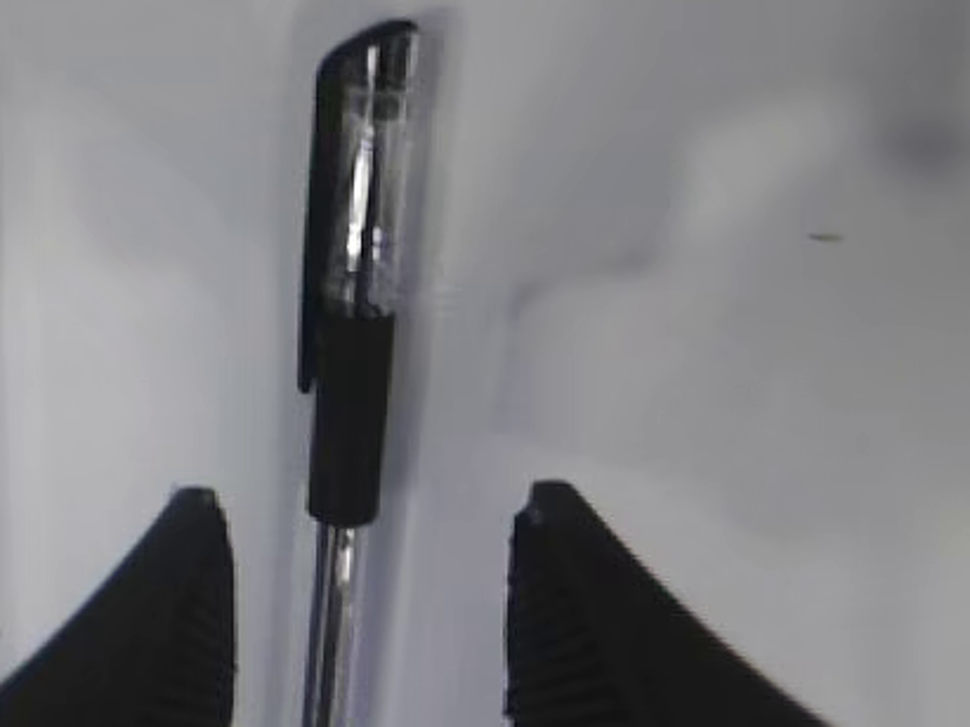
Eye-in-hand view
up/down in my cam frame to face the pen at x=359, y=145
Answer in JSON.
Answer: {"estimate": "up"}
How far should the end effector advance along its axis to be level with the pen at x=359, y=145? I need it in cm. Answer in JSON.
Answer: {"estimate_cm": 4.6}
